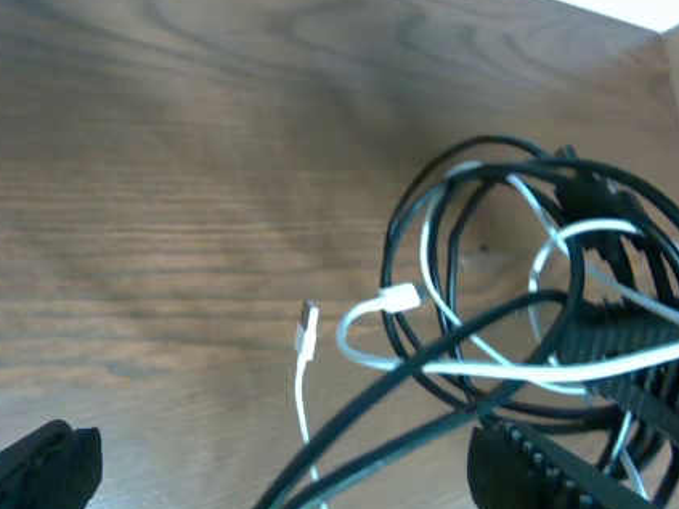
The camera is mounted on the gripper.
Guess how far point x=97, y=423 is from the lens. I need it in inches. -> Somewhere near 11.0 inches.
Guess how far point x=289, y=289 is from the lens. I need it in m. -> The depth is 0.370 meters.
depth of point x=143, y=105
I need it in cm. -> Close to 33.0 centimeters.
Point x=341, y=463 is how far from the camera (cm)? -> Approximately 37.0 centimeters.
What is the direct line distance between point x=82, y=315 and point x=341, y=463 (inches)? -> Just about 8.1 inches.
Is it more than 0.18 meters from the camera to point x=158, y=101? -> yes
